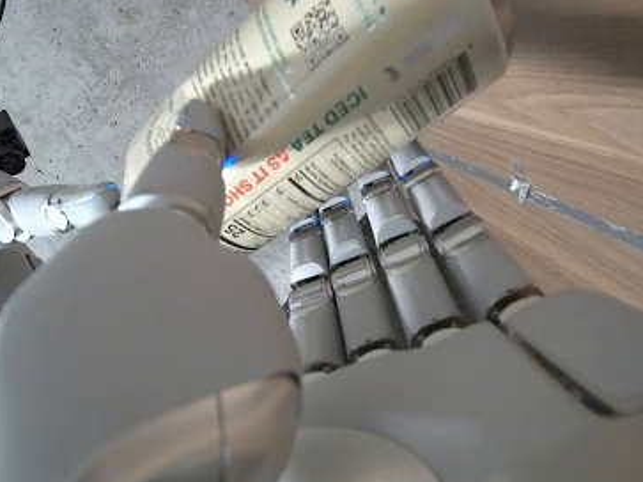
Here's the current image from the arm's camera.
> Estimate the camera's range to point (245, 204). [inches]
5
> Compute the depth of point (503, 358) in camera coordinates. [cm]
7
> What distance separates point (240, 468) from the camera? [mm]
47
